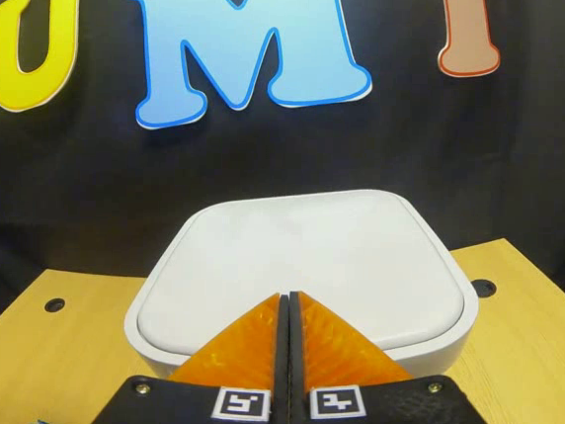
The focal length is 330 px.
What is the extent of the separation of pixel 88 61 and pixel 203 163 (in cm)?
28.2

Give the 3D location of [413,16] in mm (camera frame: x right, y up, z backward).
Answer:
(199, 326, -360)

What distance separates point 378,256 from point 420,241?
33 mm

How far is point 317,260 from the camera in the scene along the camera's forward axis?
20.9 centimetres

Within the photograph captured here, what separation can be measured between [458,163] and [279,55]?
368mm

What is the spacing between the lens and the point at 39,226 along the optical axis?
54.1 cm

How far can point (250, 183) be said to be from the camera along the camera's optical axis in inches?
19.01

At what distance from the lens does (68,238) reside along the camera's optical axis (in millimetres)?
559

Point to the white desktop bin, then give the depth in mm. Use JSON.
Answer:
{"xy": [305, 254], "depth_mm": 217}

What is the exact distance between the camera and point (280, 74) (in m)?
0.390

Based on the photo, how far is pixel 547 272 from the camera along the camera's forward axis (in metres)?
0.546

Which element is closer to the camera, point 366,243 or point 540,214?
point 366,243

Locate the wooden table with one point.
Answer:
(47,369)

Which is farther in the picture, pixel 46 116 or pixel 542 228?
pixel 542 228

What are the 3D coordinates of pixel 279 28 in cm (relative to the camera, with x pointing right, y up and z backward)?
(-0.6, 28.1, -36.3)

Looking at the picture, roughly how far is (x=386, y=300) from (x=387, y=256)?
0.045m

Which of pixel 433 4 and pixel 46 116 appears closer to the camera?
pixel 433 4

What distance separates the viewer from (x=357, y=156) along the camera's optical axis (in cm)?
46.7

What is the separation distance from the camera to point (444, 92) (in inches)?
16.75
